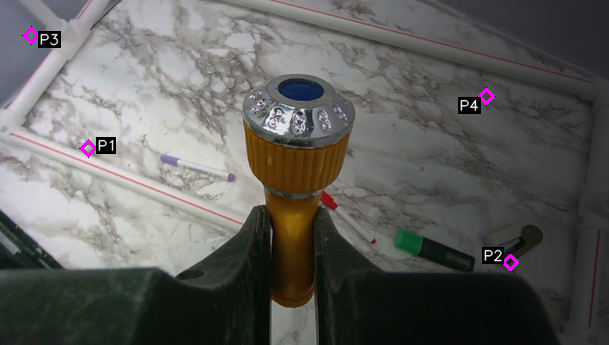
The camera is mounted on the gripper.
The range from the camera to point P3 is 0.562 m.
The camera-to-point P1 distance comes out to 0.508 m.
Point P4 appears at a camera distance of 0.496 m.
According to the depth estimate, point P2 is 0.395 m from the camera.
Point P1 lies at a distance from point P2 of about 0.651 m.
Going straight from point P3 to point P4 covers 0.803 m.
